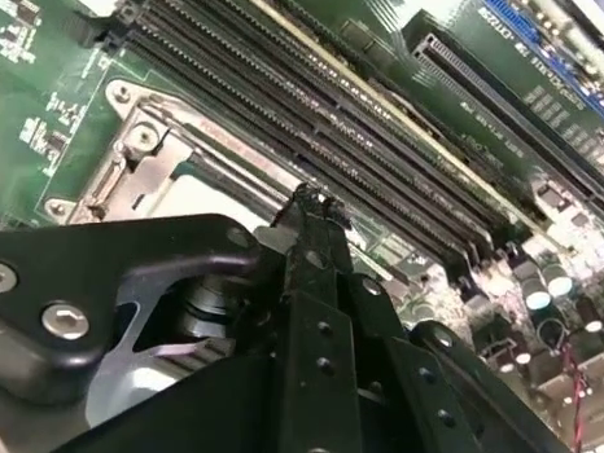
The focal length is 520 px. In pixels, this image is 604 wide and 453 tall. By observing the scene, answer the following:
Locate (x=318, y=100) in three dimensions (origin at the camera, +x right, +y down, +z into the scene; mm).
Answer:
(5, -37, 154)

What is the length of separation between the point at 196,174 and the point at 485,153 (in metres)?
0.092

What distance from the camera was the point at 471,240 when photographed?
0.181m

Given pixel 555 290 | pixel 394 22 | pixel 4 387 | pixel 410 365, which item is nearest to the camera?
pixel 4 387

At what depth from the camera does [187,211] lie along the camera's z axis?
0.173m

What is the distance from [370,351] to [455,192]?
86mm

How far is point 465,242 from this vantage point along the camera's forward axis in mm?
182

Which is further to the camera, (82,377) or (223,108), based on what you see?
(223,108)

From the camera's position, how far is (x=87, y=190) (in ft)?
0.570

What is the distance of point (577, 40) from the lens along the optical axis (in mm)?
76

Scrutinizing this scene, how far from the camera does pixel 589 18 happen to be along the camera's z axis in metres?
0.075

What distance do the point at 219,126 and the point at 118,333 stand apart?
0.291ft

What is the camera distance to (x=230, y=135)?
0.163 metres

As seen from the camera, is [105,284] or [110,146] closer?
[105,284]

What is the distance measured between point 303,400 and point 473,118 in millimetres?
116

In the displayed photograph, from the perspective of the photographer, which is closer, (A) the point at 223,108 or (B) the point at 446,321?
(A) the point at 223,108

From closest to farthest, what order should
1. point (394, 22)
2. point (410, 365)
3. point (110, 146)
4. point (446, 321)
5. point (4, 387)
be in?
point (4, 387) < point (410, 365) < point (394, 22) < point (110, 146) < point (446, 321)

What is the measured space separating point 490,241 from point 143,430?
0.146 metres

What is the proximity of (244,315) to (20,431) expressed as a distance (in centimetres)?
5.4

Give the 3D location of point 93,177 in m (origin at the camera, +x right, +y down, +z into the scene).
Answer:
(-0.071, -0.016, 0.172)

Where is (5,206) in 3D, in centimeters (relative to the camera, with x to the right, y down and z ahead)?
(-11.0, -0.8, 18.5)

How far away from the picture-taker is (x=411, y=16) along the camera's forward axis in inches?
5.58

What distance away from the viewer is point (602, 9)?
7.4 cm
